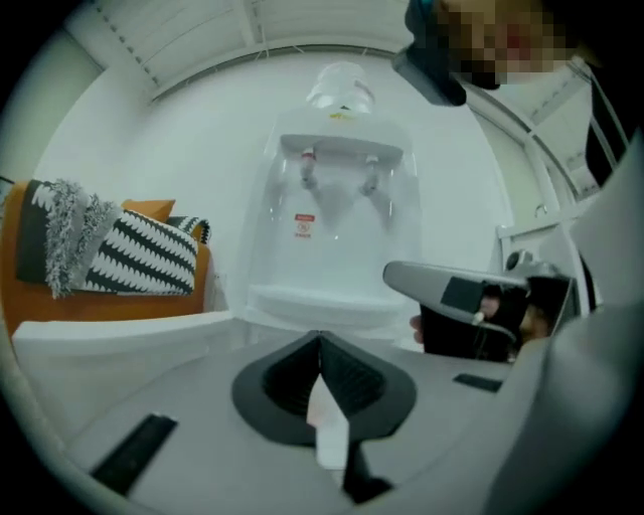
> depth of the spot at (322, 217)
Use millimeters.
Approximately 260 mm
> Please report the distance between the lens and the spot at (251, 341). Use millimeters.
Approximately 244 mm
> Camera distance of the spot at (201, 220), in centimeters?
Approximately 56.0 cm
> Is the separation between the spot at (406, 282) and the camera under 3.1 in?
No
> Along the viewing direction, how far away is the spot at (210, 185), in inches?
Approximately 24.1 in
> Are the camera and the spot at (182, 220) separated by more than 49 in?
No
